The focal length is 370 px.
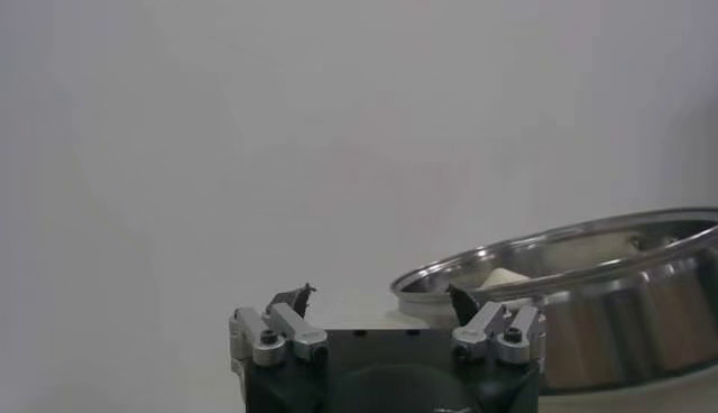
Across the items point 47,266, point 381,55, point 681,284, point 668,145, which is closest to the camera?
point 681,284

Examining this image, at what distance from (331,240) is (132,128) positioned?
1.129 feet

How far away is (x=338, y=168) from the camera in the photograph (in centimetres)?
61.7

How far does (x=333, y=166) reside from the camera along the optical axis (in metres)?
0.61

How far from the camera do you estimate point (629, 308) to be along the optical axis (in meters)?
0.22

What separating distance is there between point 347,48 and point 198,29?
23.8 cm

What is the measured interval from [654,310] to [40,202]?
0.70 metres

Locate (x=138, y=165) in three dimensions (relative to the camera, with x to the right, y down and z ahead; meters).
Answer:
(-0.331, -0.063, 0.545)

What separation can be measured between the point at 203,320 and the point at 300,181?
261mm

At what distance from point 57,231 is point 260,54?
0.40 m

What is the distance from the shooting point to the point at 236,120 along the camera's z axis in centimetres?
58.0

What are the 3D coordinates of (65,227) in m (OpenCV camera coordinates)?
(-0.421, 0.027, 0.521)

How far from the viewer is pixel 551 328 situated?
22.7 cm

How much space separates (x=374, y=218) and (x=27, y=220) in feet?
1.65

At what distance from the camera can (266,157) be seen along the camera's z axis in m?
0.59

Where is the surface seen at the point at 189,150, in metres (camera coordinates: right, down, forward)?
(-0.263, -0.087, 0.563)

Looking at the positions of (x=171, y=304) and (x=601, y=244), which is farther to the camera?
(x=171, y=304)

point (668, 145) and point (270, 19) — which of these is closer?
point (270, 19)

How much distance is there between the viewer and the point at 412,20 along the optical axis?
0.66 meters

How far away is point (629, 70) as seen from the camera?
2.521 feet

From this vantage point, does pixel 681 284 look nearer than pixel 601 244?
Yes

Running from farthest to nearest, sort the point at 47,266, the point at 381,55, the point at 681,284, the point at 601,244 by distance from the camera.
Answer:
the point at 381,55 > the point at 47,266 > the point at 601,244 > the point at 681,284

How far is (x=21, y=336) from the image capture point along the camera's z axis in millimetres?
506
